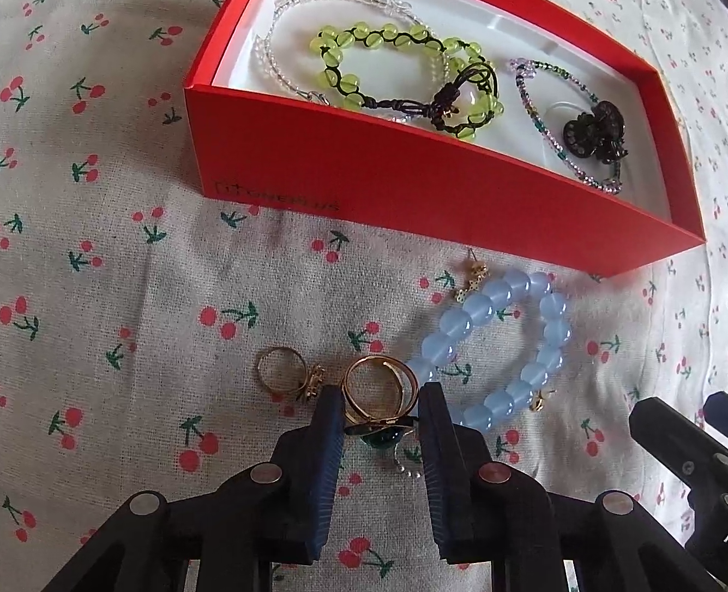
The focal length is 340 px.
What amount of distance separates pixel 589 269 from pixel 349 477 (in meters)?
0.13

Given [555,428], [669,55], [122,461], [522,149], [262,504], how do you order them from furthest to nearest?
[669,55]
[555,428]
[522,149]
[122,461]
[262,504]

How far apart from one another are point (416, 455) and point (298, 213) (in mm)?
93

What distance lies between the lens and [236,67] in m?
0.10

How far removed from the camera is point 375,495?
4.91 inches

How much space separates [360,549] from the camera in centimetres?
11.7

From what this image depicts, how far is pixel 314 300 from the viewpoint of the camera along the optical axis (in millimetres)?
134

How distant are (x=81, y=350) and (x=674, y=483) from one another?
28.0 cm

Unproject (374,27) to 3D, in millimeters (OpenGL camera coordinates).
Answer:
(3, 92, -116)

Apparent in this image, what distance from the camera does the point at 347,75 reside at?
0.346ft

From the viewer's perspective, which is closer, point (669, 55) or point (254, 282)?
point (254, 282)

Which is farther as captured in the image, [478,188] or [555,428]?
[555,428]

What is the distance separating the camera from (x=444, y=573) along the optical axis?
11.8 cm

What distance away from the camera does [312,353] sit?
13.1 centimetres

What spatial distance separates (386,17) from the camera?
0.12 metres

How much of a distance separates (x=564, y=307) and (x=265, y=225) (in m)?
0.12

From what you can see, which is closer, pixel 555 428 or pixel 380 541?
pixel 380 541

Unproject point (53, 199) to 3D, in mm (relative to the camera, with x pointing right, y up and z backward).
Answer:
(-106, 32, -104)

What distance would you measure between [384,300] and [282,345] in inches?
1.49

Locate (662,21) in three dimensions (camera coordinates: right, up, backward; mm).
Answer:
(286, 266, -239)

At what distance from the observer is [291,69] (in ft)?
0.34

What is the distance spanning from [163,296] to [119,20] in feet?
0.40

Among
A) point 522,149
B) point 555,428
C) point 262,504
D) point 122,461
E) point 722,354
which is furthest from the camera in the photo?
point 722,354
